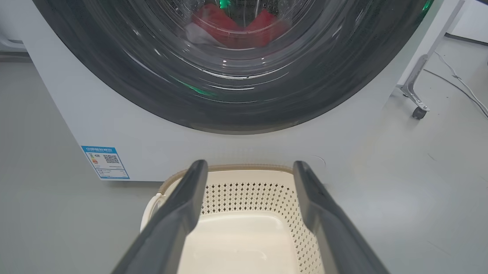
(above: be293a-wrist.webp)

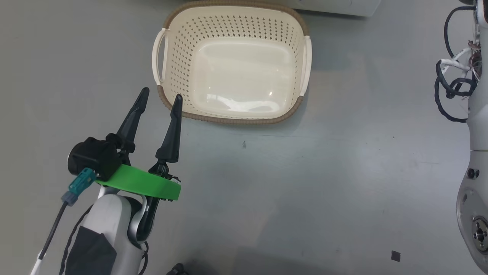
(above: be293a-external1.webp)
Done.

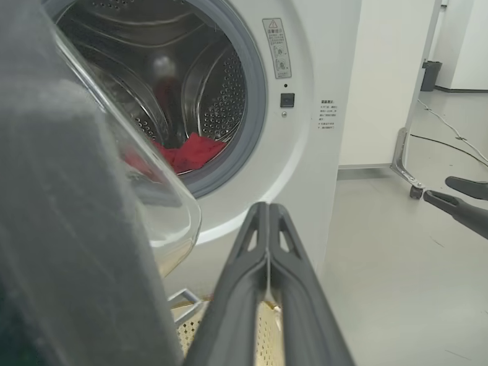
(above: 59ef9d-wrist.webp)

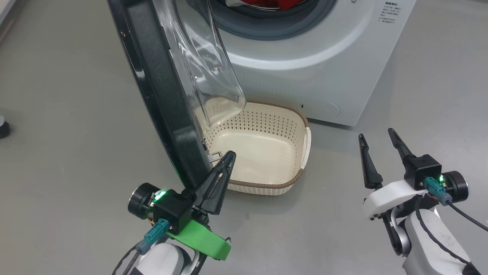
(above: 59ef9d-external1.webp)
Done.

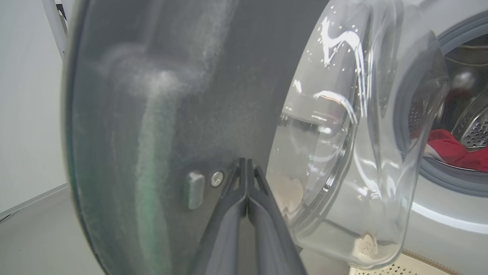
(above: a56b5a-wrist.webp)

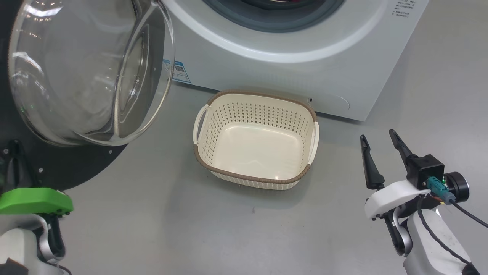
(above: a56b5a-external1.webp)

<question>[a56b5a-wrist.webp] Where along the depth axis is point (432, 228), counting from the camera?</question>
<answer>Approximately 16 in</answer>
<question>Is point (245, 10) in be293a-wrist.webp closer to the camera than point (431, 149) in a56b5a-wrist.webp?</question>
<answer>Yes</answer>
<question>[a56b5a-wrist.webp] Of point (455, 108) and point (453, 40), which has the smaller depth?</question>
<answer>Point (453, 40)</answer>
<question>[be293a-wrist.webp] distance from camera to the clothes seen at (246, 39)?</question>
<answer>Approximately 14 in</answer>
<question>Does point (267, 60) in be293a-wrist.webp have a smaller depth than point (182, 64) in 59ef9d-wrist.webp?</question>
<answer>Yes</answer>
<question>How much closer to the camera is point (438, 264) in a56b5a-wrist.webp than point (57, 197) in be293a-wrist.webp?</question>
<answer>3 in</answer>
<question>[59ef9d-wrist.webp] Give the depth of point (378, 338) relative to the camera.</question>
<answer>Approximately 23 in</answer>
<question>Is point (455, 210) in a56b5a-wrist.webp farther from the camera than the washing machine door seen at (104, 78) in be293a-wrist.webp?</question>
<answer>Yes</answer>
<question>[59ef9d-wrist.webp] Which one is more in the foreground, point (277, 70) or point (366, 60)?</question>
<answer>Point (277, 70)</answer>
